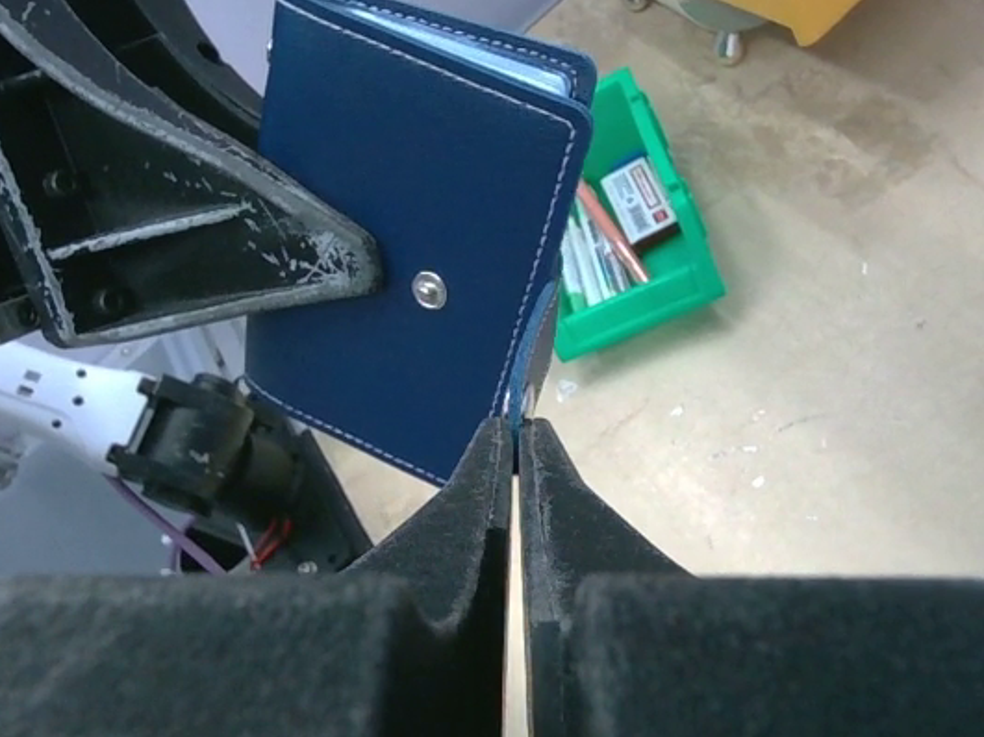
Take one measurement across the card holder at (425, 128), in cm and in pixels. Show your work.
Real span ≈ 10.3 cm
Edges: (361, 447), (442, 18)
Span in the image = √((442 − 361)² + (447 − 18)²) = 437 px
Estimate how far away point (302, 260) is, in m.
0.182
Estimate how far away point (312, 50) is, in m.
0.166
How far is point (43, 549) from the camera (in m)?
0.730
